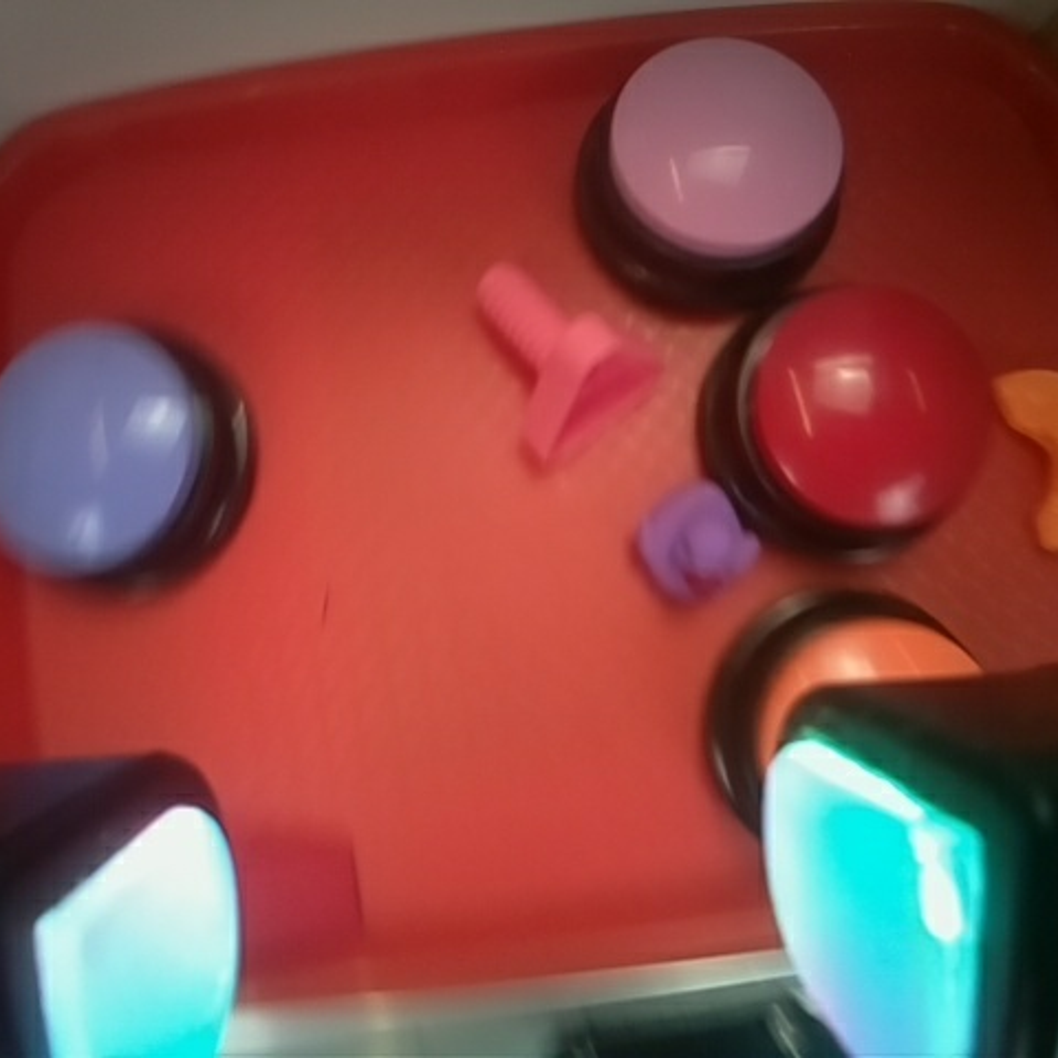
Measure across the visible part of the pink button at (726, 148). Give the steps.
True size ~ 6.8 cm
Edge pixels: (611, 148), (840, 148)
Size in pixels = 840 - 611 = 229 px
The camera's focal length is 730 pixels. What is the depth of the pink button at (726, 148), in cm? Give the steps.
Depth = focal length * true size / size in pixels = 730 * 6.8 / 229 = 21.7 cm
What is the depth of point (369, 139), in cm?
24.8
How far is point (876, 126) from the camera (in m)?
0.246
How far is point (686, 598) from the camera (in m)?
0.224
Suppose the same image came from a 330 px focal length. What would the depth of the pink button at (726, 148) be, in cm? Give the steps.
Depth = focal length * true size / size in pixels = 330 * 6.8 / 229 = 9.8 cm
